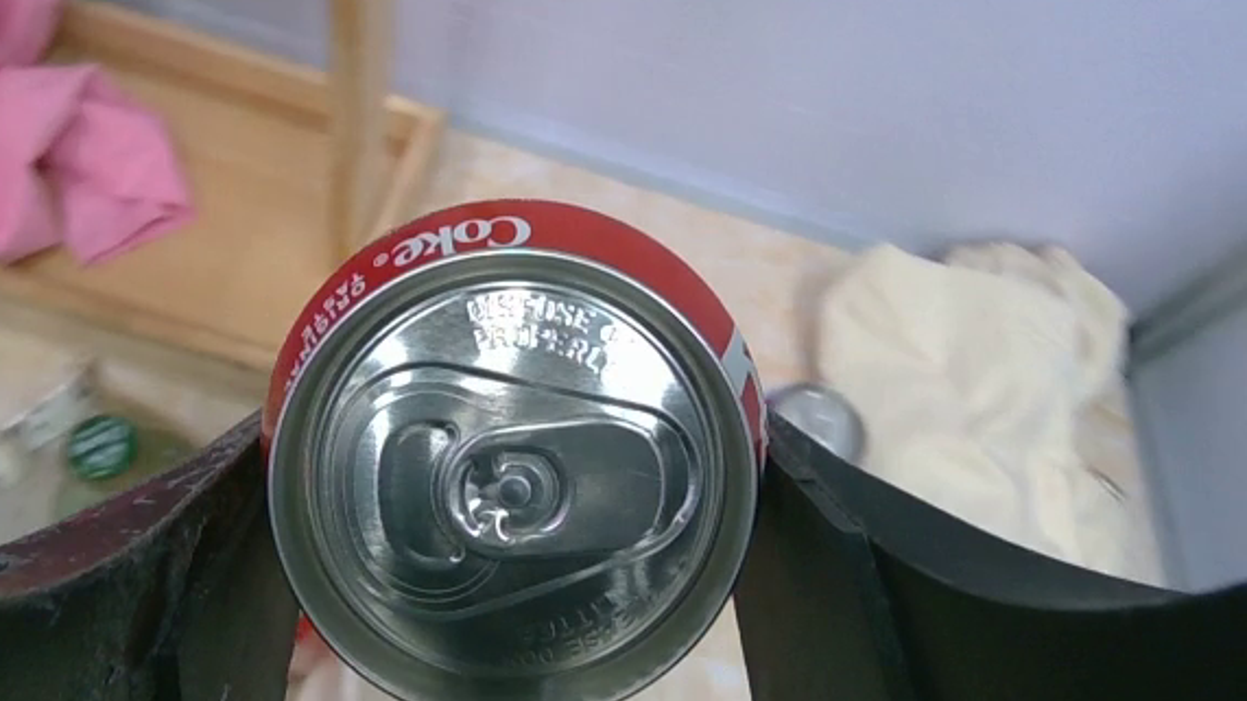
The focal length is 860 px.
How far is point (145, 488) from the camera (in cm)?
9.9
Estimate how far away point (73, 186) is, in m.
0.556
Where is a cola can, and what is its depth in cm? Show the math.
Position in the image: (512, 418)
Endpoints: (269, 462), (758, 462)
Size in the image = 758 - 269 = 489 px
Real size ≈ 5.4 cm
Depth = focal length * real size / size in the image = 860 * 5.4 / 489 = 9.5 cm
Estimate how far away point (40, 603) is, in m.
0.063
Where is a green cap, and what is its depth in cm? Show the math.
Position in the image: (103, 440)
Endpoints: (66, 447), (136, 447)
Size in the image = 136 - 66 = 70 px
Real size ≈ 2.5 cm
Depth = focal length * real size / size in the image = 860 * 2.5 / 70 = 30.7 cm
